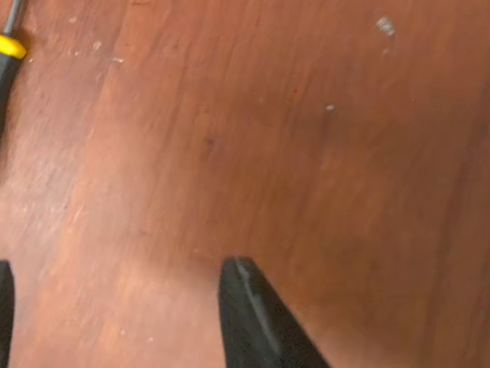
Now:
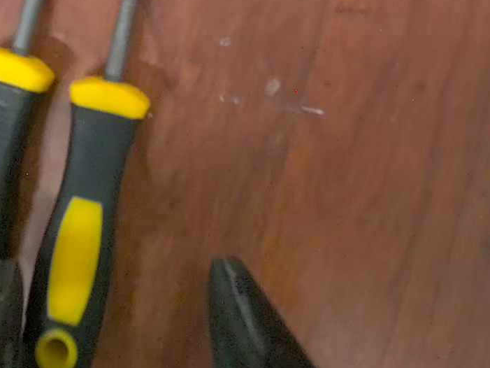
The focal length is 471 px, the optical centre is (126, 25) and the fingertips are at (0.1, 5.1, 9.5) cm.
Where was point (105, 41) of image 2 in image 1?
[6, 16]
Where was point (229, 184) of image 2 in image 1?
[71, 100]
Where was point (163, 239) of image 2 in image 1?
[33, 131]
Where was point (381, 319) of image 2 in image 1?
[149, 182]
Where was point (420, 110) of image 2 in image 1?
[175, 60]
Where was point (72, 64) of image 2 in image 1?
out of view
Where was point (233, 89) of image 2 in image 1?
[75, 46]
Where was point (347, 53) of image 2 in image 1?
[137, 27]
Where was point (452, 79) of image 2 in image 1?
[193, 43]
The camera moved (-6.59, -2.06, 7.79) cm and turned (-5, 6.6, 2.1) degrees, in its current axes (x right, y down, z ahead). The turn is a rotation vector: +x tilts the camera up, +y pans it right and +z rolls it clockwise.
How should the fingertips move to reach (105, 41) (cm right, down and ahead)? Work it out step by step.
In image 1: (6, 16)
Lens distortion: small
With the camera's turn undone = (6, 16) rotated by (5, -6.6, -2.1) degrees = (-56, -21)
Parallax in x = -56 - 105 = -161 px
Pixels from centre = -56 - 126 = -182 px
Depth = (focal length * move right - pixels from centre * move ahead) / parallax = (471 * (-6.59) - (-182) * 7.79) / (-161) = (-3103.89 - (-1417.78)) / (-161) = -1686.11 / (-161) = 10.5 cm
Right of the camera = (x - centre x) * depth / focal length = (105 - 126) * 10.5 / 471 = -0.5 cm
Down from the camera = (y - centre y) * depth / focal length = (41 - 25) * 10.5 / 471 = 0.4 cm
From the fingertips = (right, down, depth) - fingertips = (-0.5, 0.4, 10.5) - (0.1, 5.1, 9.5) = (-0.6, -4.7, 1.0) cm
Would the fingertips close on that exact spot? no
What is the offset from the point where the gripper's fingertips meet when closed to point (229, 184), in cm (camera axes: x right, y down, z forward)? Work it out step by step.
In image 1: (71, 100)
Lens distortion: small
With the camera's turn undone = (71, 100) rotated by (5, -6.6, -2.1) degrees = (18, 62)
Parallax in x = 18 - 229 = -211 px
Pixels from centre = 18 - 126 = -108 px
Depth = (focal length * move right - pixels from centre * move ahead) / parallax = (471 * (-6.59) - (-108) * 7.79) / (-211) = (-3103.89 - (-841.32)) / (-211) = -2262.57 / (-211) = 10.7 cm
Right of the camera: about 2.3 cm
Down from the camera: about 3.4 cm
From the fingertips = (right, down, depth) - fingertips = (2.3, 3.4, 10.7) - (0.1, 5.1, 9.5) = (2.2, -1.7, 1.2) cm
Would the fingertips close on that exact spot? no
